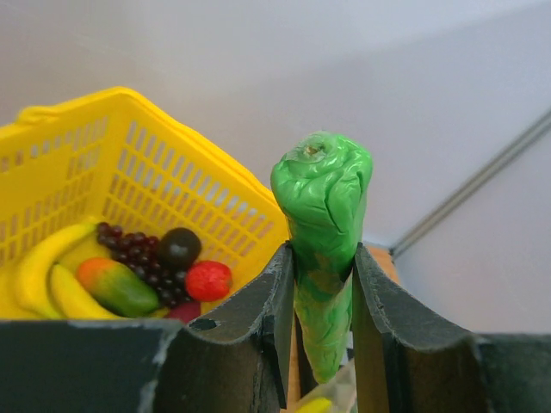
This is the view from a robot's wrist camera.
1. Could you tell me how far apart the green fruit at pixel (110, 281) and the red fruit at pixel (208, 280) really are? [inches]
about 5.1 inches
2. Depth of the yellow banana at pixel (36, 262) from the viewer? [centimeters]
about 48.9 centimeters
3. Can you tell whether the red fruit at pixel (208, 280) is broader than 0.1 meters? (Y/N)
N
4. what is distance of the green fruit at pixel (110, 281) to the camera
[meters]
about 0.506 meters
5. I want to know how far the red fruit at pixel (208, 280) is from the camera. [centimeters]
about 55.5 centimeters
